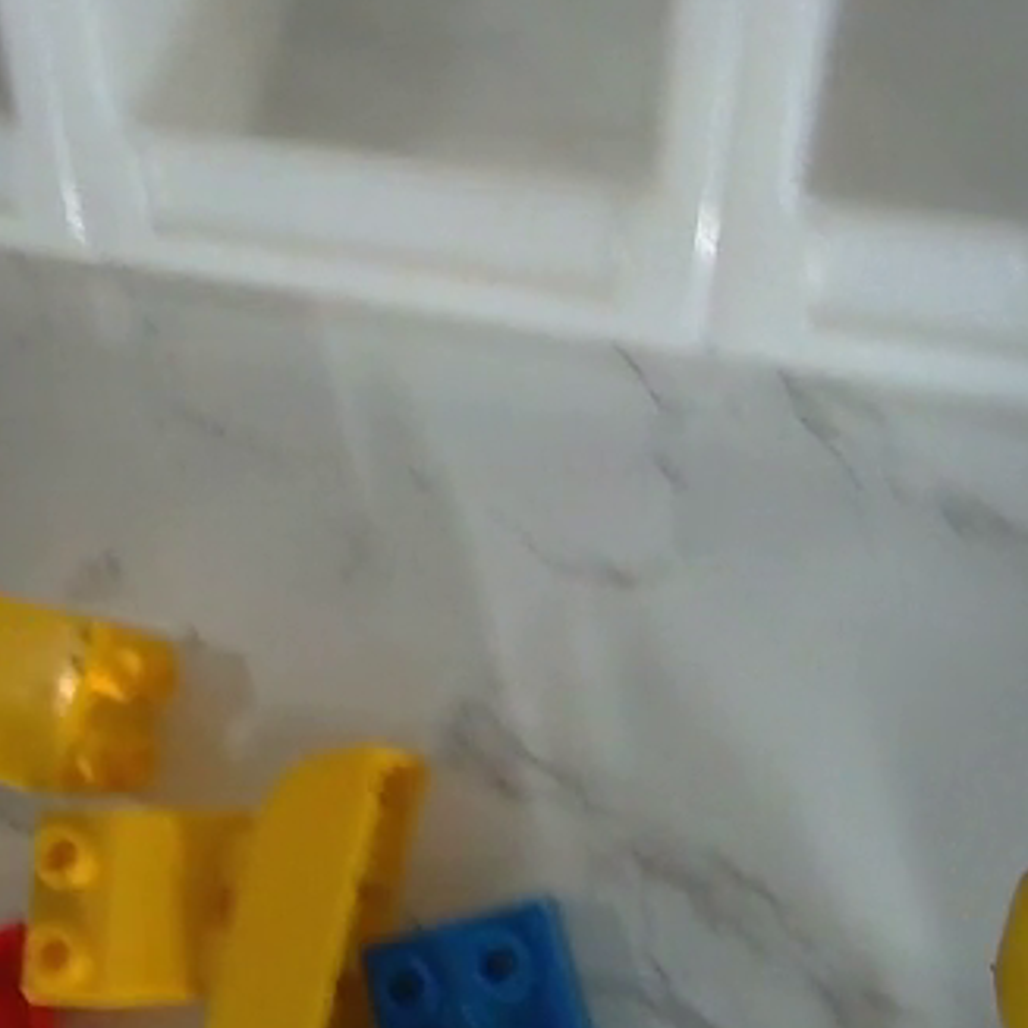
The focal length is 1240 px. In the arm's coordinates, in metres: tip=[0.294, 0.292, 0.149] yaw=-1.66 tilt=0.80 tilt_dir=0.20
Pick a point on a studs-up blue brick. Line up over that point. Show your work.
Studs-up blue brick: at (482, 1020)
Going straight down, the gripper lands at: (613, 899)
Error right in the picture ≈ -0.018 m
Error up in the picture ≈ -0.018 m
Picture right, in the arm's axes = (cos(yaw), sin(yaw)) = (cos(-1.66), sin(-1.66)) = (-0.089, -0.996)
Picture up, in the arm's axes = (-sin(yaw), cos(yaw)) = (0.996, -0.089)
Move = error right * picture right + error up * picture up = -0.018 * (-0.089, -0.996) + (-0.018) * (0.996, -0.089) = (-0.016, 0.020) m
New position = tip + move = (0.294, 0.292) + (-0.016, 0.020) = (0.278, 0.312) m
Length of the move = sqrt((-0.016)^2 + 0.020^2) = 0.026 m
Already lined up (within 0.02 m)? 0.026 >= 0.02, so no
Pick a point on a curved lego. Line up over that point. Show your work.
Curved lego: at (334, 825)
Going straight down, the gripper lands at: (613, 899)
Error right in the picture ≈ -0.039 m
Error up in the picture ≈ 0.012 m
Picture right, in the arm's axes = (cos(yaw), sin(yaw)) = (cos(-1.66), sin(-1.66)) = (-0.089, -0.996)
Picture up, in the arm's axes = (-sin(yaw), cos(yaw)) = (0.996, -0.089)
Move = error right * picture right + error up * picture up = -0.039 * (-0.089, -0.996) + 0.012 * (0.996, -0.089) = (0.015, 0.038) m
New position = tip + move = (0.294, 0.292) + (0.015, 0.038) = (0.309, 0.330) m
Length of the move = sqrt(0.015^2 + 0.038^2) = 0.041 m
Already lined up (within 0.02 m)? 0.041 >= 0.02, so no
